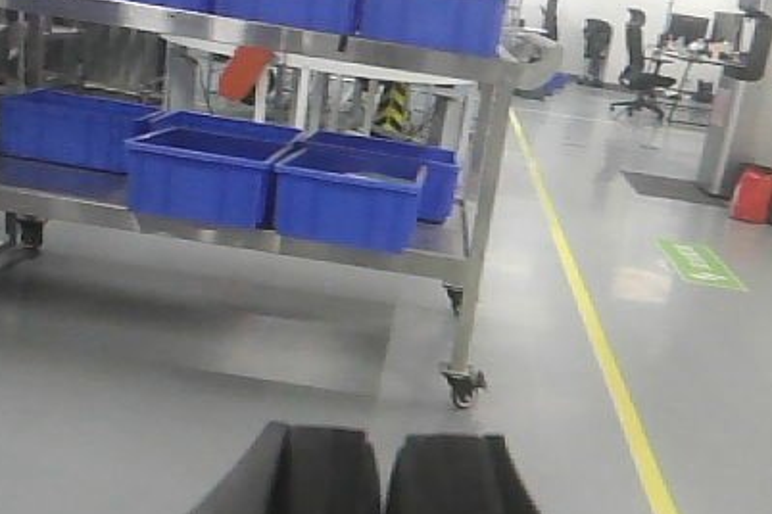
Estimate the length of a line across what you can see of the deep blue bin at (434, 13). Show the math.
Actual size ≈ 32.3 cm
Endpoints: (361, 4), (502, 23)
Size in pixels = √((502 - 361)² + (23 - 4)²) = 142 px
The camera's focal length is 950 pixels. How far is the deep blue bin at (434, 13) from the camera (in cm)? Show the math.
Distance from the camera = focal length × actual size / size in pixels = 950 × 32.3 / 142 = 216.1 cm
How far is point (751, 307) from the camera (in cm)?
344.1
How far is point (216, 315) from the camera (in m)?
2.679
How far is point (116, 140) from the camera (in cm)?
252.2
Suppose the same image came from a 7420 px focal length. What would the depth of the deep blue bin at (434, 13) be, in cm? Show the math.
Distance from the camera = focal length × actual size / size in pixels = 7420 × 32.3 / 142 = 1687.8 cm
